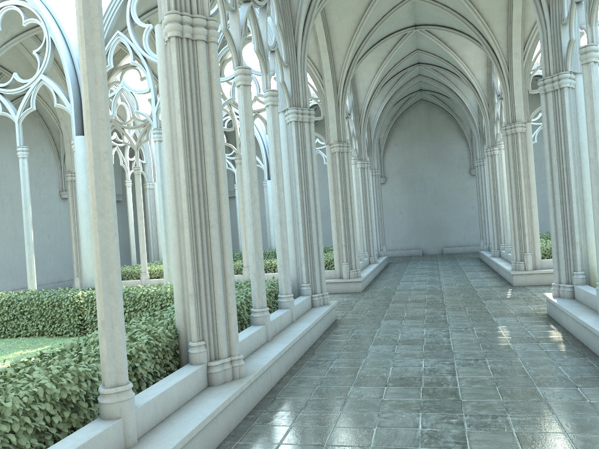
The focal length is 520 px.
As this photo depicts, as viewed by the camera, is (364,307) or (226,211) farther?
(364,307)

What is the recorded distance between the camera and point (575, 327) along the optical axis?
741 cm

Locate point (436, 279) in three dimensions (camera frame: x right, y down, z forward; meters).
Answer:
(4.08, 1.64, 15.43)

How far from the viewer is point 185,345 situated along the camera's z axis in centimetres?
534

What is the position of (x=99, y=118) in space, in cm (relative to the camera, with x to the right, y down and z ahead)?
(-146, -77, 377)

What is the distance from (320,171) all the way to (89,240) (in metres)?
17.8

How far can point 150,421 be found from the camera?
13.3 feet

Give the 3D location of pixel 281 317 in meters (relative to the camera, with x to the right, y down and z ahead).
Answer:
(-0.26, 1.38, 7.68)

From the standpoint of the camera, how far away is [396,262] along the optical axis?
75.2ft

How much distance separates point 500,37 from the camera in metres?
12.9

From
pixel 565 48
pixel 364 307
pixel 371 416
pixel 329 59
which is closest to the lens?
pixel 371 416

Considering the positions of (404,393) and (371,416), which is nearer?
(371,416)

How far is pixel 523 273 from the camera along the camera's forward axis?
506 inches

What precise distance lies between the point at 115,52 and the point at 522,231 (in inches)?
503

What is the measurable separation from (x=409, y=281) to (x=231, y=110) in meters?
7.29

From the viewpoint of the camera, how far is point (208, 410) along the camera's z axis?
4420 mm

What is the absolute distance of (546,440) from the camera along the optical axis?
13.7ft

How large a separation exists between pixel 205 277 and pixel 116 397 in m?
1.67

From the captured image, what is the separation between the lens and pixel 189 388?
474 cm

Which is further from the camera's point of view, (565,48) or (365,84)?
(365,84)

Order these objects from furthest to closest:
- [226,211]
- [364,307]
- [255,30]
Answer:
1. [364,307]
2. [255,30]
3. [226,211]

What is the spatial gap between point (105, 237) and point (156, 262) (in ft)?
52.5

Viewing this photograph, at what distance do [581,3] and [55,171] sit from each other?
787 inches
